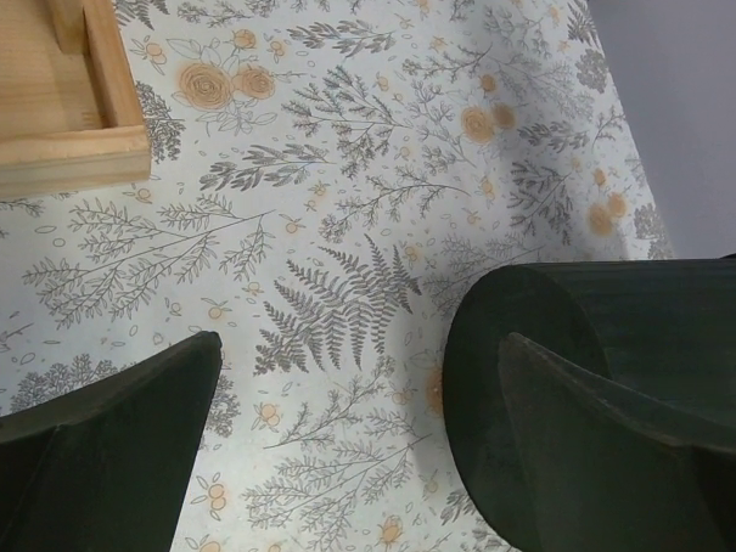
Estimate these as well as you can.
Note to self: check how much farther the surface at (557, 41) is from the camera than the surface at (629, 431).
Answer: 48.5 cm.
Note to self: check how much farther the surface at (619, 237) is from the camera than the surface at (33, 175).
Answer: 26.3 cm.
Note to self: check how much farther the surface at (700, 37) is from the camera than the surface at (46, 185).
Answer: 27.8 cm.
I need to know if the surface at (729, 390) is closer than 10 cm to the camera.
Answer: No
